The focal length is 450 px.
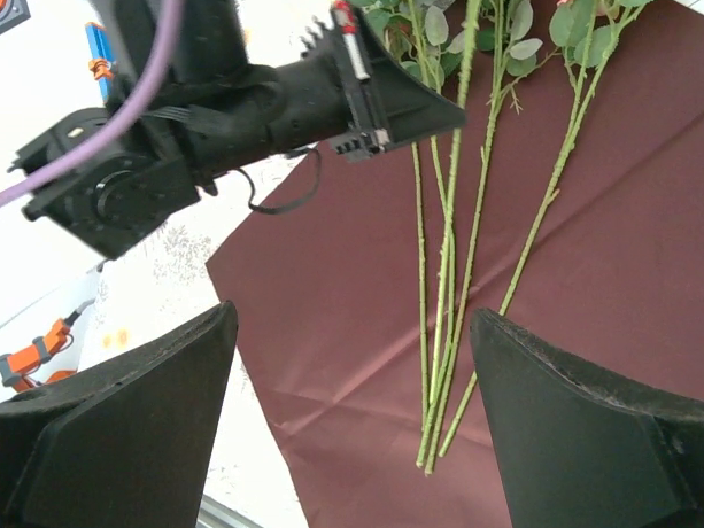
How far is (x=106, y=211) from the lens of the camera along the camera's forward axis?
0.248m

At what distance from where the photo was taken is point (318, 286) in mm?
518

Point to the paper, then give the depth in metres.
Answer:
(320, 295), 0.515 metres

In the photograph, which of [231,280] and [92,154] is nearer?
[92,154]

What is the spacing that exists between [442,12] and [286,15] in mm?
290

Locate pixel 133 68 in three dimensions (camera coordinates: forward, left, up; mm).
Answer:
(236, 115, 103)

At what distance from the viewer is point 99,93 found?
0.800 metres

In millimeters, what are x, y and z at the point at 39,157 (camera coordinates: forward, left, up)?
(257, 179, 61)

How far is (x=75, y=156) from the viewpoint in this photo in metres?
0.239

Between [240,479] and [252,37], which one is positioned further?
[252,37]

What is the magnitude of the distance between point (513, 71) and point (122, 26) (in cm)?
35.0

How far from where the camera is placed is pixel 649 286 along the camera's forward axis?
350 mm

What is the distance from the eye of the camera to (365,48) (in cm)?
31.3

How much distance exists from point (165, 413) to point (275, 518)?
0.464m

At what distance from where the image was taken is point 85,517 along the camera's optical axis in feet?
0.237

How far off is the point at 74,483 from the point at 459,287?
39.1 cm

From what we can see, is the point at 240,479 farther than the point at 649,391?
Yes

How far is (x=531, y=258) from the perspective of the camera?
0.401 metres
